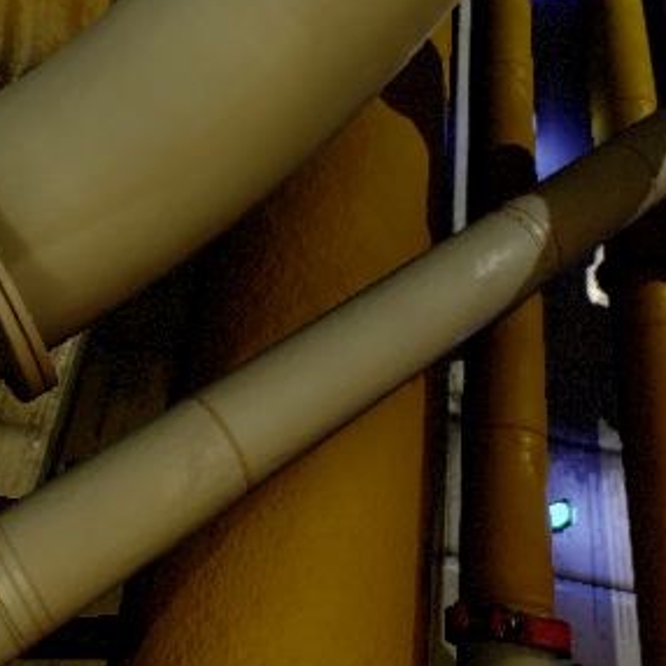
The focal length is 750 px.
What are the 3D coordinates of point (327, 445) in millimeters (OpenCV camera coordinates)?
(-22, 250, 1748)

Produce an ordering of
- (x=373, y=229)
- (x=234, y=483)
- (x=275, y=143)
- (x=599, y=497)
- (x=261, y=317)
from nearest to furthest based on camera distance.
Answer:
(x=275, y=143) < (x=234, y=483) < (x=261, y=317) < (x=373, y=229) < (x=599, y=497)

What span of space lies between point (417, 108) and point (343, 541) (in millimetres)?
1350

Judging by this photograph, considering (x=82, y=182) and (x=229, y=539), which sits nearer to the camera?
(x=82, y=182)

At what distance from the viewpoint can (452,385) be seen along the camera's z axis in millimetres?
2749

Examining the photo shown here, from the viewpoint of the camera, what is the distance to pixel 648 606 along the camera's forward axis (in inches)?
90.1

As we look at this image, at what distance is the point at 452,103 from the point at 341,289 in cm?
176

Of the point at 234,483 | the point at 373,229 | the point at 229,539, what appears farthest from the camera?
the point at 373,229

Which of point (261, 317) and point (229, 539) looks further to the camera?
point (261, 317)

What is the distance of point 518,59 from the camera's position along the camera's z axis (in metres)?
2.94

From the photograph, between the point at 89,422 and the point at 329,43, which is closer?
the point at 329,43

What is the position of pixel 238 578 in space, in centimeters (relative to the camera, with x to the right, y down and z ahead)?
(-21, 51, 161)

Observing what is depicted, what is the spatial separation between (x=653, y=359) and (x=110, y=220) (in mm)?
1914

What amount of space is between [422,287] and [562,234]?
1.55ft

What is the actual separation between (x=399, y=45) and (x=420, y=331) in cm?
70

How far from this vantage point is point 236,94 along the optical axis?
128cm

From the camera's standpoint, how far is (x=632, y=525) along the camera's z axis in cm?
242

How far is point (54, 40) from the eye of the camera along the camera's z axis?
6.76 feet

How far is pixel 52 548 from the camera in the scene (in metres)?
1.36

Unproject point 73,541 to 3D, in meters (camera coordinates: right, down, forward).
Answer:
(-0.49, 0.38, 1.38)

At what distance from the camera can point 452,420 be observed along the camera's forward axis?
2.69m

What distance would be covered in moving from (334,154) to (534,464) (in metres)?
1.06

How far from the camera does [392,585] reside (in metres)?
1.72
